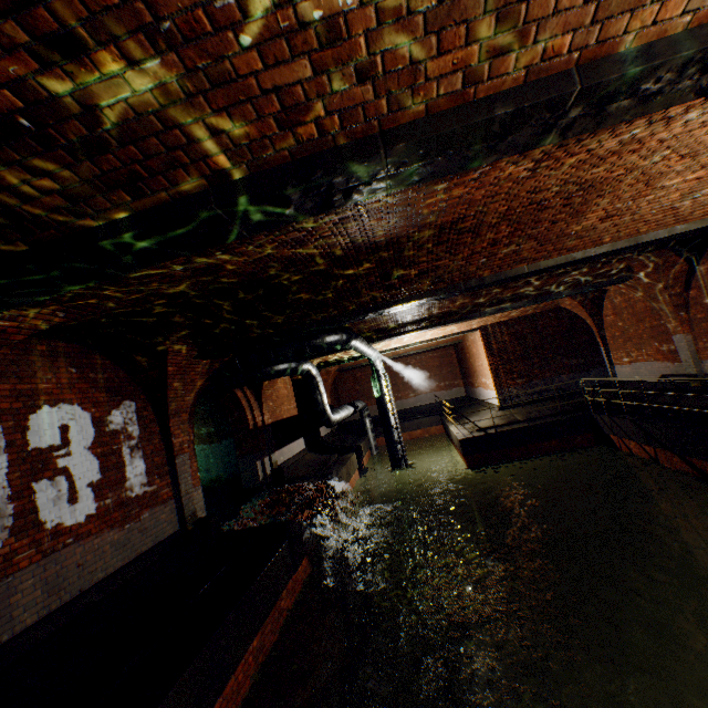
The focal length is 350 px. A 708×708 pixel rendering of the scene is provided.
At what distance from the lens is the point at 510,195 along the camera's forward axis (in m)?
4.53

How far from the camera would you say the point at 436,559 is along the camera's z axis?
15.4 m

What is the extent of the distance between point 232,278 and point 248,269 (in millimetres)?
363

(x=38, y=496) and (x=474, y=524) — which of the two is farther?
(x=474, y=524)

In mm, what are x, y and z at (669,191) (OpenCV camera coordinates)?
(4921, -2525, 5516)

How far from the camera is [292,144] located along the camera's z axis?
2.36m

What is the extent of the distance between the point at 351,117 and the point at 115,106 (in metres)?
1.34

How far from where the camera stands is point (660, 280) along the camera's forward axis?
34.9ft

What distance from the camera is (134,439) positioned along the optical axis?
7188 millimetres

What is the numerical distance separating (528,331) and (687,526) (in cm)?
877

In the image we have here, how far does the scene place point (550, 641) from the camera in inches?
397

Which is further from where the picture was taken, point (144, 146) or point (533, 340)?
point (533, 340)

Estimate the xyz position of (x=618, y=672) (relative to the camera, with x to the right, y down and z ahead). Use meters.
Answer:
(6.46, 7.76, 8.63)

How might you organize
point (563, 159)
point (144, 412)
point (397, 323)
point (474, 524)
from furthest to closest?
1. point (474, 524)
2. point (397, 323)
3. point (144, 412)
4. point (563, 159)

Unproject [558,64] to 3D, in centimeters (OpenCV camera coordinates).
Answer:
(126, -178, 218)

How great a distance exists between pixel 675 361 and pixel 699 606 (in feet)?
23.1

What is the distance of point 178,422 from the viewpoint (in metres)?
8.19

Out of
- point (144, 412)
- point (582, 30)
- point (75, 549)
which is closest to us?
point (582, 30)

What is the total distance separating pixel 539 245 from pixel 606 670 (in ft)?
34.6

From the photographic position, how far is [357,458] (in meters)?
17.0

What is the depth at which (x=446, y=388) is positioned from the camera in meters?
26.3

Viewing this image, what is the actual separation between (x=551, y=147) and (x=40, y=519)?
798 cm

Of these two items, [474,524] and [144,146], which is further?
[474,524]
